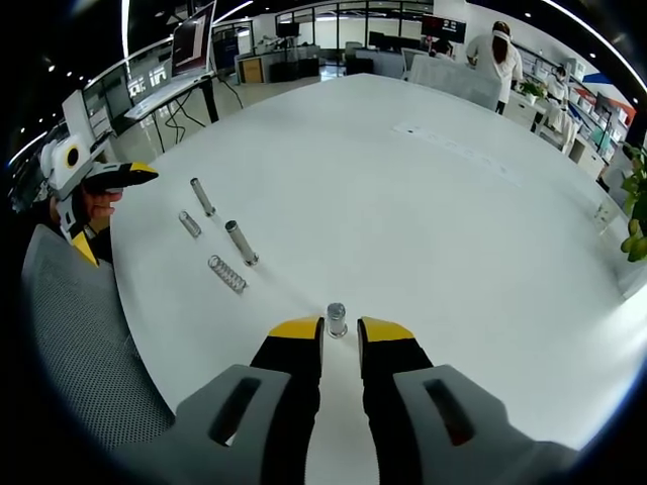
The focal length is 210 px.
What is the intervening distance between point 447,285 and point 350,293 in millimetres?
103

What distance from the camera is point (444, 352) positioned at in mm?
148

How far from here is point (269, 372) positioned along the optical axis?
0.062 metres

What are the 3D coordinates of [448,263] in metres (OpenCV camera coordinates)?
(0.132, 0.032, 0.214)

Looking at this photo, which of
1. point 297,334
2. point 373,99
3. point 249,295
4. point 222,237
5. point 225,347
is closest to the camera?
point 297,334

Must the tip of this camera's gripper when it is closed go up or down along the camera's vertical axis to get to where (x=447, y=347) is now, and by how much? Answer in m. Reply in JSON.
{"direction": "down", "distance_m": 0.038}

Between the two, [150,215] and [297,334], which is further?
[150,215]

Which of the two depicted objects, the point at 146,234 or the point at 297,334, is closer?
the point at 297,334

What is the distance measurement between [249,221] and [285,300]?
0.405 ft

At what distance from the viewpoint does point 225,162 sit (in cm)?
37.3

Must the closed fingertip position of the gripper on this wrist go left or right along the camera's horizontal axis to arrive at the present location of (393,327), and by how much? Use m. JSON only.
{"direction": "right", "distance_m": 0.027}

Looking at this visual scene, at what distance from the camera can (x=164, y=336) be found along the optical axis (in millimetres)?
152

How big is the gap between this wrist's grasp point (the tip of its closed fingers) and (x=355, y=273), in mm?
90

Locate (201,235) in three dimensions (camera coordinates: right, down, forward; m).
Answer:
(-0.170, 0.001, 0.246)

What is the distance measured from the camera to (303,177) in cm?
32.8

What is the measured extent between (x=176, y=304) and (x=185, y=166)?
0.338 meters

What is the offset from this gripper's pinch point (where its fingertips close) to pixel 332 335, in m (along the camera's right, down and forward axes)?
(-0.003, 0.023, 0.040)

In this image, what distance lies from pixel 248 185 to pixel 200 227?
10.4 cm

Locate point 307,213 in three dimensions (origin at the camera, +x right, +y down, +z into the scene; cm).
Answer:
(-2.9, -2.7, 27.0)

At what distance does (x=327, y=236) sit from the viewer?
9.56 inches

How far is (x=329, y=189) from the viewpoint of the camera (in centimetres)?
30.4

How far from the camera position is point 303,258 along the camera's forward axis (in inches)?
8.79

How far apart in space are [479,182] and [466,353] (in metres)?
0.325

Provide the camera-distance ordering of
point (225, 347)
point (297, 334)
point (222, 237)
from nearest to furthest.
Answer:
1. point (297, 334)
2. point (225, 347)
3. point (222, 237)

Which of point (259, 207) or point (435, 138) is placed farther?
point (435, 138)

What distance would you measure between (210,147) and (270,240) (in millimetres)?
358

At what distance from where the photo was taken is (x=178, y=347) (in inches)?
5.83
